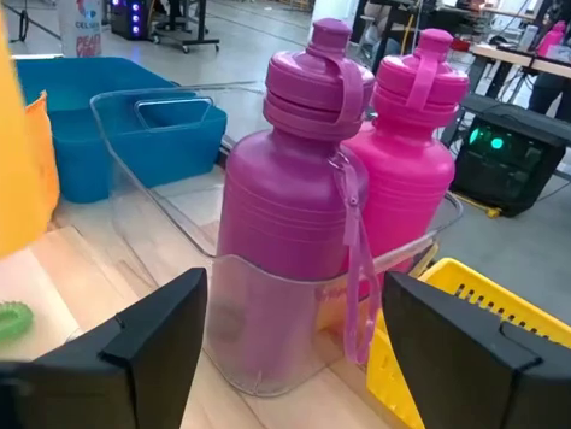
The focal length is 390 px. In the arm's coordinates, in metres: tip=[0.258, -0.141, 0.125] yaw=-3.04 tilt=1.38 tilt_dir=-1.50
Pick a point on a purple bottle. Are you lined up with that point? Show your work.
Purple bottle: pixel (288, 229)
Where the gripper would land if lowered straight down: below the image
Gap right in the image: about 0.006 m
Gap up in the image: about 0.067 m
Image right, in the arm's axes = (cos(yaw), sin(yaw)) = (cos(-3.04), sin(-3.04)) = (-0.995, -0.101)
Image up, in the arm's axes = (-sin(yaw), cos(yaw)) = (0.101, -0.995)
Move = gap right * image right + gap up * image up = 0.006 * (-0.995, -0.101) + 0.067 * (0.101, -0.995) = (0.001, -0.067) m
Target = tip + move = (0.258, -0.141) + (0.001, -0.067) = (0.259, -0.208) m
Distance to move = sqrt(0.001^2 + (-0.067)^2) = 0.067 m
Lined up (within 0.02 m)? 0.067 >= 0.02, so no
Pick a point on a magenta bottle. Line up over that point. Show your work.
Magenta bottle: pixel (417, 144)
Where the gripper would land if lowered straight down: below the image
Gap right in the image: about 0.077 m
Gap up in the image: about 0.125 m
Image right, in the arm's axes = (cos(yaw), sin(yaw)) = (cos(-3.04), sin(-3.04)) = (-0.995, -0.101)
Image up, in the arm's axes = (-sin(yaw), cos(yaw)) = (0.101, -0.995)
Move = gap right * image right + gap up * image up = 0.077 * (-0.995, -0.101) + 0.125 * (0.101, -0.995) = (-0.064, -0.132) m
Target = tip + move = (0.258, -0.141) + (-0.064, -0.132) = (0.194, -0.273) m
Distance to move = sqrt((-0.064)^2 + (-0.132)^2) = 0.147 m
Already lined up (within 0.02 m)? 0.147 >= 0.02, so no
